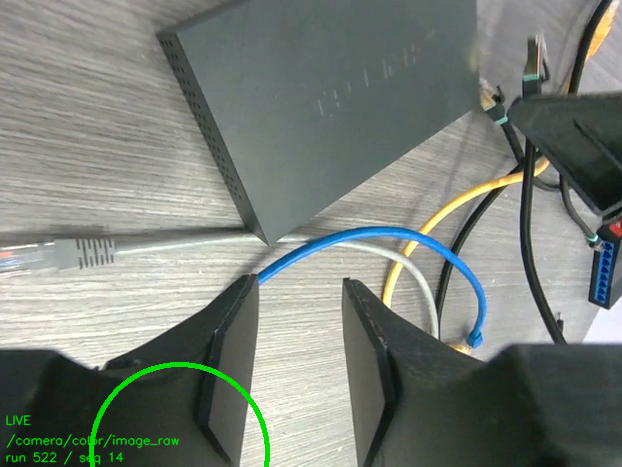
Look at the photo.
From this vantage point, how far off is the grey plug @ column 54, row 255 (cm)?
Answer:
17.0
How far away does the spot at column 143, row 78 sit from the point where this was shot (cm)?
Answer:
16.5
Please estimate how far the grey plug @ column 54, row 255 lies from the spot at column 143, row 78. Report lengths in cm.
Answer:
8.1
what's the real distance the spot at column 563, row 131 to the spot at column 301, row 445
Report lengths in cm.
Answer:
28.2
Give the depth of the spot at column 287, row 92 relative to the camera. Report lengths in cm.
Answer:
17.6
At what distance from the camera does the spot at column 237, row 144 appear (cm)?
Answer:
17.2
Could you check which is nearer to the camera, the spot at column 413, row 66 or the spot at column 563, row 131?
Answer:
spot at column 413, row 66
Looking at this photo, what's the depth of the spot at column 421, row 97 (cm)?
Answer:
22.3
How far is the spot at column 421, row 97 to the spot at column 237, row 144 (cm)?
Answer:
10.8
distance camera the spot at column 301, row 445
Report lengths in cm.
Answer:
32.3
